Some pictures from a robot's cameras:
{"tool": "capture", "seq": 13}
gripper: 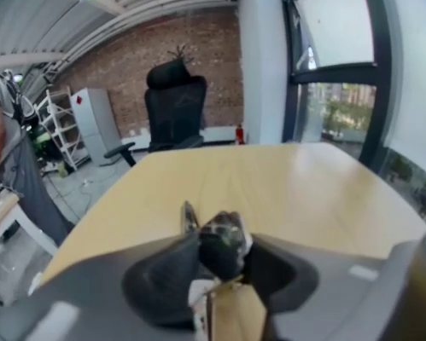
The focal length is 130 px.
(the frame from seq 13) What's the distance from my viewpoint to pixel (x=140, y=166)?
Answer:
0.335 metres
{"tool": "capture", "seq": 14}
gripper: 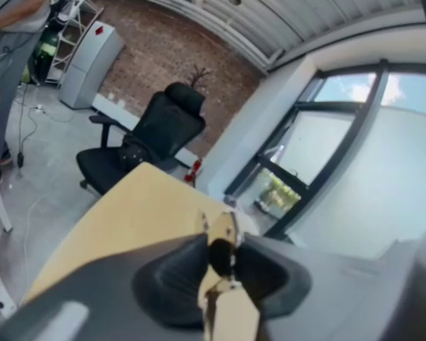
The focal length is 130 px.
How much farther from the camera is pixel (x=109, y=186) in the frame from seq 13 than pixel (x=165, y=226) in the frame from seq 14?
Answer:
1.291 metres
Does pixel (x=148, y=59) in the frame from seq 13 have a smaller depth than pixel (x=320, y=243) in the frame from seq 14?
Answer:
no
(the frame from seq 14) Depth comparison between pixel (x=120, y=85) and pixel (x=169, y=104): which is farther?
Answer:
pixel (x=120, y=85)
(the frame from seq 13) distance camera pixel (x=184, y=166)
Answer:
0.304 metres
